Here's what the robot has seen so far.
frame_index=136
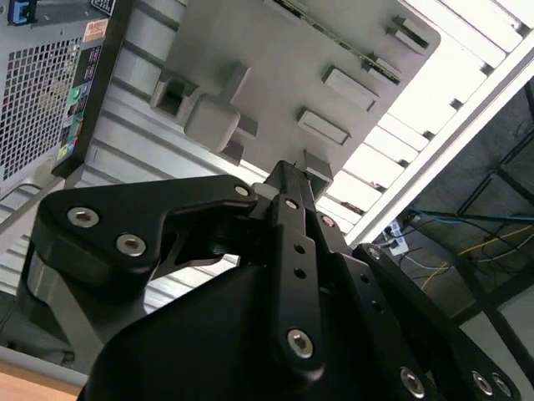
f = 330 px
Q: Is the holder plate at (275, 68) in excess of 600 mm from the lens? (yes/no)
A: no
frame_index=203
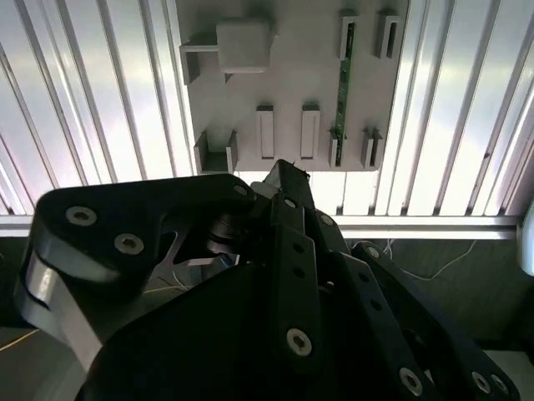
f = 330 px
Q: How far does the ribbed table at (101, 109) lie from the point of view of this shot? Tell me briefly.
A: 359 mm or so.
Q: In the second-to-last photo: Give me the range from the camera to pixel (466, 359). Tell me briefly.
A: It's about 86 mm away.
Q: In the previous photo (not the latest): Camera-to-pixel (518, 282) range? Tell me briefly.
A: Maybe 1271 mm.
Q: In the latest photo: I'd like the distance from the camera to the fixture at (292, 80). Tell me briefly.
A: Looks like 326 mm.
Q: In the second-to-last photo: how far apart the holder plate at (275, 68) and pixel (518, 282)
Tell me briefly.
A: 1434 mm or so.
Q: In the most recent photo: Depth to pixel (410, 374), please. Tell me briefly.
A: It's roughly 68 mm from the lens.
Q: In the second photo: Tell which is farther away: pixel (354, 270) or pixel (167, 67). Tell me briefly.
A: My answer is pixel (167, 67).
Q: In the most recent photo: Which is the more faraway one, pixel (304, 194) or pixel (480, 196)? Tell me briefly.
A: Looks like pixel (480, 196).
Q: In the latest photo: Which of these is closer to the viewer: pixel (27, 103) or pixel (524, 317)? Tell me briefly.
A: Pixel (27, 103) is the nearer one.
